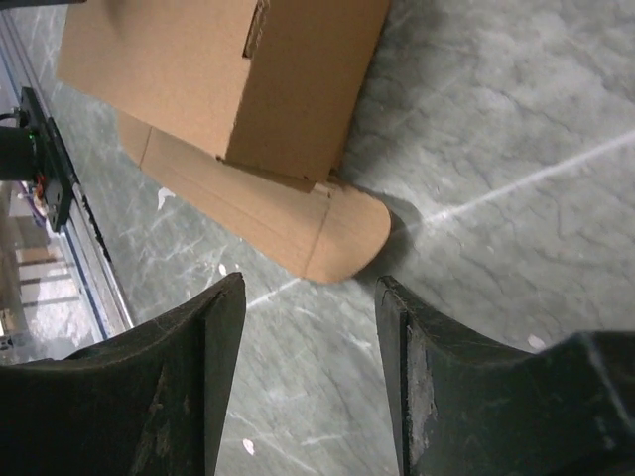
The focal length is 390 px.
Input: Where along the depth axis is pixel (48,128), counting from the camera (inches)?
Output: 17.8 inches
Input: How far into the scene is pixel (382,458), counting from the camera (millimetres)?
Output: 166 millimetres
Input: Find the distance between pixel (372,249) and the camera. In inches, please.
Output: 6.0 inches
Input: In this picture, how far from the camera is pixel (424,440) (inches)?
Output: 3.1 inches
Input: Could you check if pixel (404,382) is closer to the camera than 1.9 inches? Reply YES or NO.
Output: NO
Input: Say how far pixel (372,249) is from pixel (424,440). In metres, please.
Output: 0.083 metres
